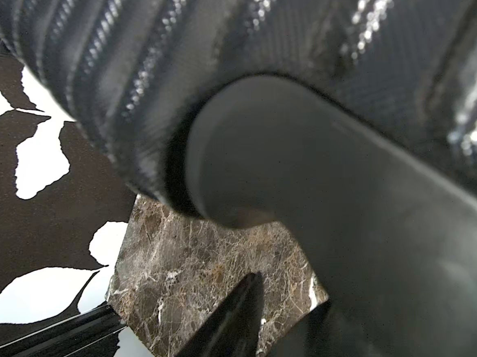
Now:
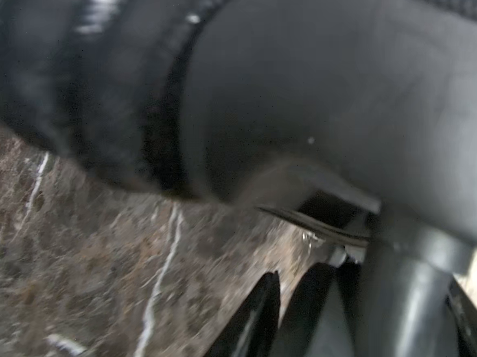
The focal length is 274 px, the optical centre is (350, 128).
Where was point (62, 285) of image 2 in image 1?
[240, 267]
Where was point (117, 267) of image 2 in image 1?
[279, 252]
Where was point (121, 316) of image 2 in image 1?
[290, 294]
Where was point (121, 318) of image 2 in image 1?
[290, 295]
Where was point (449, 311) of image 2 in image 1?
on the gripper
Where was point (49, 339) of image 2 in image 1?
hidden
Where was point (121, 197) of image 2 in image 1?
hidden
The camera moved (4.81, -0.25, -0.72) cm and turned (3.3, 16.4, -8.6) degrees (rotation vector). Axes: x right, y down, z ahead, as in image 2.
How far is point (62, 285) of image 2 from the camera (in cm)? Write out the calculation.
Same point in image 1: (240, 267)
Lens distortion: small, but non-square pixels can throw off triangulation
Depth ≈ 27.0 cm
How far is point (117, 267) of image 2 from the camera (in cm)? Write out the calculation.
Same point in image 1: (279, 252)
Lens distortion: small, but non-square pixels can throw off triangulation
Depth ≈ 26.8 cm
